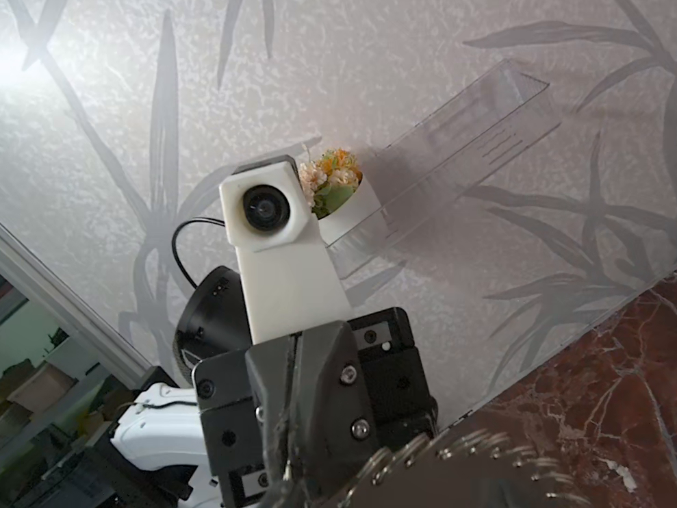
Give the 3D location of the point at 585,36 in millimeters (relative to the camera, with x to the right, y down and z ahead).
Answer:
(352, -288, 610)

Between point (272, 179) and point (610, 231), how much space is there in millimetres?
692

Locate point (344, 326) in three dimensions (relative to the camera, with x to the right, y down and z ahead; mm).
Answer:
(4, 29, 198)

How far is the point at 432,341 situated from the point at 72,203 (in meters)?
0.587

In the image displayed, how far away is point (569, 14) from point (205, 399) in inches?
25.88

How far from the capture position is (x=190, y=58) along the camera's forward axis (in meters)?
0.636

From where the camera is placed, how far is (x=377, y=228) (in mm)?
606

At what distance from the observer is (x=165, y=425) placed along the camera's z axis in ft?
1.392

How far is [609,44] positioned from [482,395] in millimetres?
575

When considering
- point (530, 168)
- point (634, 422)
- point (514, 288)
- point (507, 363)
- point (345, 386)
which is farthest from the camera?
point (507, 363)

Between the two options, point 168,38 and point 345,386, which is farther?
point 168,38

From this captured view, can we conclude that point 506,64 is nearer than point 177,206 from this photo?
Yes

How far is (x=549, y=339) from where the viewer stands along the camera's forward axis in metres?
0.781

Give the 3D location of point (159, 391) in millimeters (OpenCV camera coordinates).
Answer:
(-174, 127, 488)

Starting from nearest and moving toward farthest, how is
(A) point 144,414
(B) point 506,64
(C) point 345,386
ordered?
(C) point 345,386
(A) point 144,414
(B) point 506,64

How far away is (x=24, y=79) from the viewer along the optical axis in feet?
2.136

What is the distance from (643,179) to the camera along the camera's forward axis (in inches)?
26.65

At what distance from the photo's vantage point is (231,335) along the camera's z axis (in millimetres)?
295

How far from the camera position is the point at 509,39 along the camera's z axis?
0.615 metres

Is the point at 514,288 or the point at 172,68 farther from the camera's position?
the point at 514,288

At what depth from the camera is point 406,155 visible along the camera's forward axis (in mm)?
675

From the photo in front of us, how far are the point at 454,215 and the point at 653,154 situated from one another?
323mm

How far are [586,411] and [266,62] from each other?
622 mm
